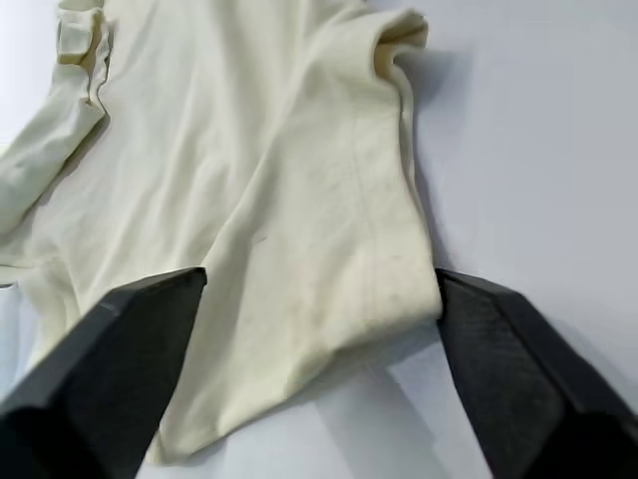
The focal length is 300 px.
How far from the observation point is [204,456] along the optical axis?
0.450 feet

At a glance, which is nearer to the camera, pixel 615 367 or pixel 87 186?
pixel 615 367

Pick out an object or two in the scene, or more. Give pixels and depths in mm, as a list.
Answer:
- cloth (250,150): 154 mm

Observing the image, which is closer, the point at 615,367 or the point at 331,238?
the point at 615,367

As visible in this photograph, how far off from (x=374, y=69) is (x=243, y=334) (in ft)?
0.38

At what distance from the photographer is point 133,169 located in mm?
223

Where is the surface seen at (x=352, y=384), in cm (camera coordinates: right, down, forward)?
(1.2, 4.7, 10.9)

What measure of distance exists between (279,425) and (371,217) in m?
0.09

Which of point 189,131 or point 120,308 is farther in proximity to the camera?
point 189,131

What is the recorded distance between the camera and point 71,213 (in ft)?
0.80

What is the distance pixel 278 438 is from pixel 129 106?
270 mm

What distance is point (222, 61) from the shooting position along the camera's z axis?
6.88 inches

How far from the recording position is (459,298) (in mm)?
77

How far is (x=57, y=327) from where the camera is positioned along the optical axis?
0.732 feet

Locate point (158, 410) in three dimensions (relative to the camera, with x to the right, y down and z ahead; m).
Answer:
(-0.040, 0.039, 0.077)

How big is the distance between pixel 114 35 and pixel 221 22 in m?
0.18

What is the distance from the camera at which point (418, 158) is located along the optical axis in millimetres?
108

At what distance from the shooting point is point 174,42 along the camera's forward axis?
0.730 feet
